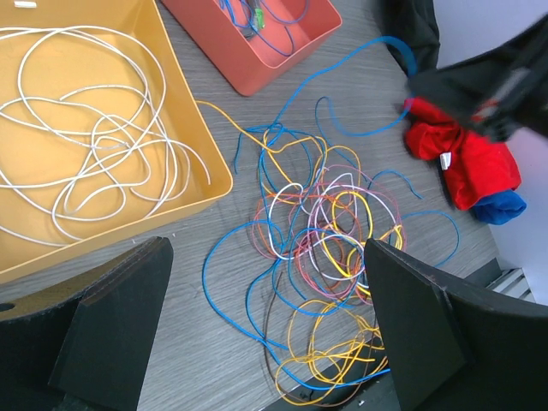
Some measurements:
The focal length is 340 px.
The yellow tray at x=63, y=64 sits 28.5 cm from the camera.
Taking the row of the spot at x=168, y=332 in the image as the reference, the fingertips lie above it.
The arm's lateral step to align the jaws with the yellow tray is 17.6 cm left.
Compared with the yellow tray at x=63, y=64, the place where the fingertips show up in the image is lower.
